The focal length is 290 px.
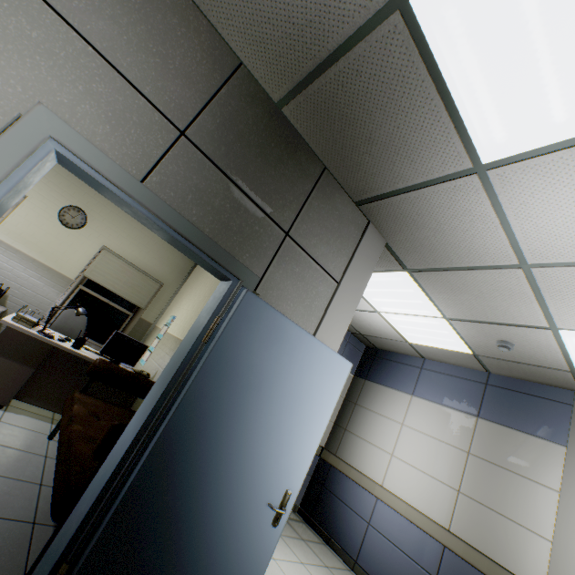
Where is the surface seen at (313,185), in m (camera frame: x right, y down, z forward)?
(0.20, -0.81, 2.31)

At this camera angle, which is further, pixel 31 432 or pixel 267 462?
pixel 31 432

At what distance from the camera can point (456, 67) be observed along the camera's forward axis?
1409 mm

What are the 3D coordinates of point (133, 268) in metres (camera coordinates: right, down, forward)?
(-3.17, -0.39, 5.99)

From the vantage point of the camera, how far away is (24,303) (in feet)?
16.6

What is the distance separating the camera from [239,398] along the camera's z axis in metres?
1.81

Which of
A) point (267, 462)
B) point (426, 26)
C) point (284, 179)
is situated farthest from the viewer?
point (284, 179)

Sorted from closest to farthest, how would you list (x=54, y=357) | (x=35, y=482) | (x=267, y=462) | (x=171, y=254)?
(x=267, y=462)
(x=35, y=482)
(x=54, y=357)
(x=171, y=254)

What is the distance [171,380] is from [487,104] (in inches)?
88.5

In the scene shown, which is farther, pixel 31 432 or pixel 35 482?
pixel 31 432

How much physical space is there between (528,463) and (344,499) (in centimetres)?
267

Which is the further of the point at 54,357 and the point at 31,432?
the point at 54,357

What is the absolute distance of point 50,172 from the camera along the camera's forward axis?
5.25 metres

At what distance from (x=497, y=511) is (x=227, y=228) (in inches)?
177

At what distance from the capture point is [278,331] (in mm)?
1974

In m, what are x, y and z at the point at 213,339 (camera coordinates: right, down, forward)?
(-0.46, 0.32, 1.80)

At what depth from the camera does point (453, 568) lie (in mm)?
3459

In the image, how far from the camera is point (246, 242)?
198 centimetres

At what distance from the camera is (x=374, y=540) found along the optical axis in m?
4.15

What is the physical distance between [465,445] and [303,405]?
3.37m

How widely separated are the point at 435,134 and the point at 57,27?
2023mm

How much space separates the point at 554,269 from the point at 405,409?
349 cm

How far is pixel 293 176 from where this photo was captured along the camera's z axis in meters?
2.20
